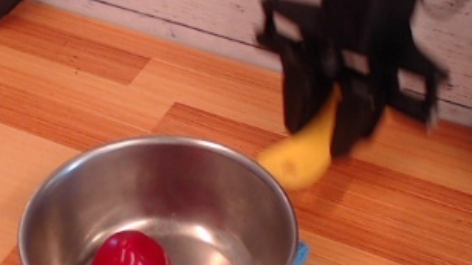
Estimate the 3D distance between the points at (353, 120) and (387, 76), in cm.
2.7
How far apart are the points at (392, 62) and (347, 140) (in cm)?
5.0
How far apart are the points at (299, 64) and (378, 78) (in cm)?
4.0
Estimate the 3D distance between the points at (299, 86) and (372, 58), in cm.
4.6
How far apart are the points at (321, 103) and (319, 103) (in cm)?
0.2
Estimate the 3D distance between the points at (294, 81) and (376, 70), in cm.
4.3
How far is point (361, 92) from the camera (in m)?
0.443
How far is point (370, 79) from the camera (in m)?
0.445
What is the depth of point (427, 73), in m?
0.426
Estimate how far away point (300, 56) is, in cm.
46.0
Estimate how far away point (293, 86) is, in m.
0.472
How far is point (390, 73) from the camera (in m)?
0.444
